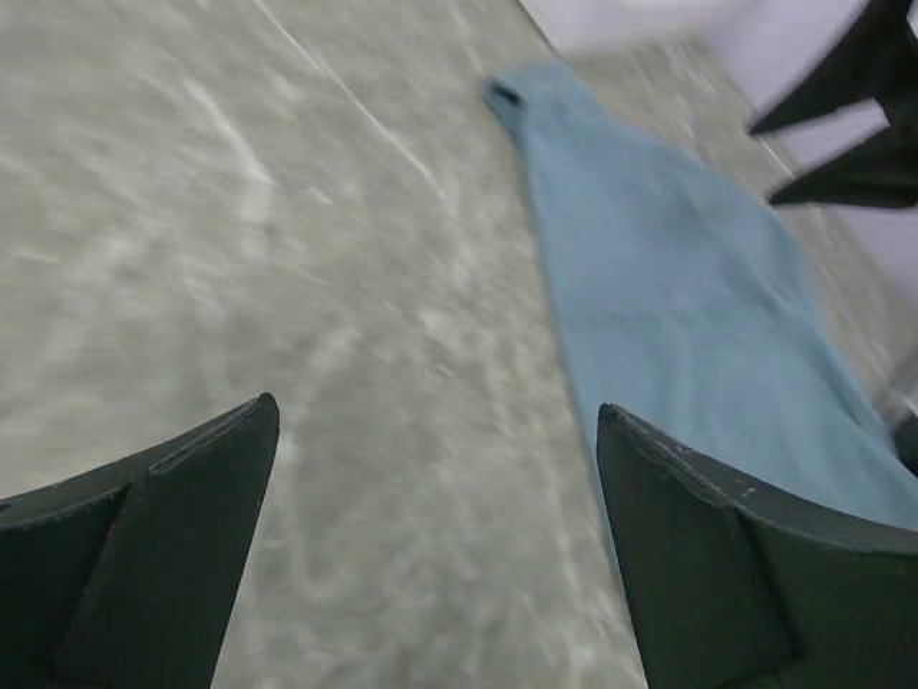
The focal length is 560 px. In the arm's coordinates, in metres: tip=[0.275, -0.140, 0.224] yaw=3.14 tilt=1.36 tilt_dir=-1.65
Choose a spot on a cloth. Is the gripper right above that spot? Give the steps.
Cloth: at (686, 316)
Spot straight below the gripper: (316, 528)
Gap right in the picture ≈ 0.308 m
Gap up in the picture ≈ 0.208 m
Picture right, in the arm's axes = (cos(yaw), sin(yaw)) = (cos(3.14), sin(3.14)) = (-1.000, 0.002)
Picture up, in the arm's axes = (-sin(yaw), cos(yaw)) = (-0.002, -1.000)
Move = gap right × picture right + gap up × picture up = 0.308 × (-1.000, 0.002) + 0.208 × (-0.002, -1.000) = (-0.308, -0.207) m
Target = tip + move = (0.275, -0.140) + (-0.308, -0.207) = (-0.033, -0.347) m
Length of the move = √((-0.308)² + (-0.207)²) = 0.371 m
Lined up (within 0.02 m)? 0.371 ≥ 0.02, so no
